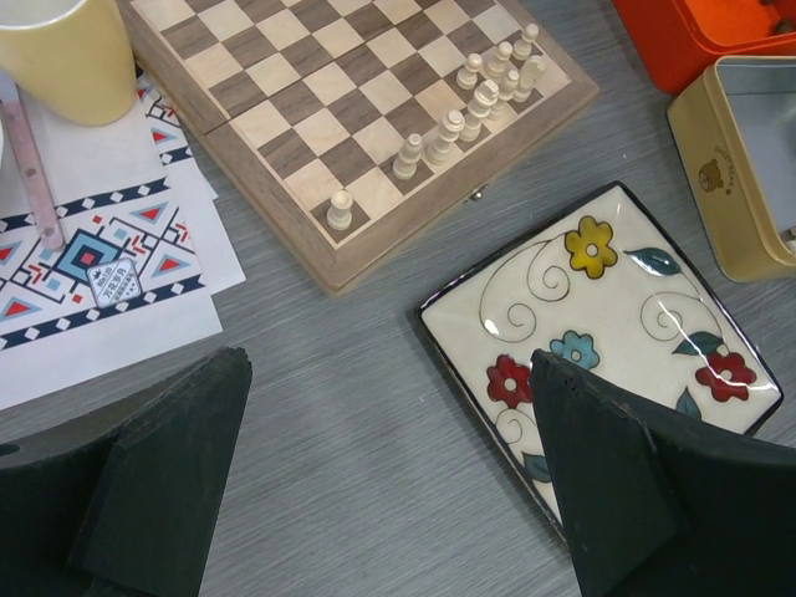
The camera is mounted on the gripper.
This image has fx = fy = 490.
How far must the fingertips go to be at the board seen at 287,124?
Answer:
Distance is 25.8 cm.
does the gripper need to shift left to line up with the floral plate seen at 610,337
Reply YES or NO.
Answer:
NO
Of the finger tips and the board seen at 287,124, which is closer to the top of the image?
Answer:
The board seen at 287,124 is closer to the top edge than the finger tips.
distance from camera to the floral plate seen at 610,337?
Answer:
Roughly 36.4 cm from the viewpoint.
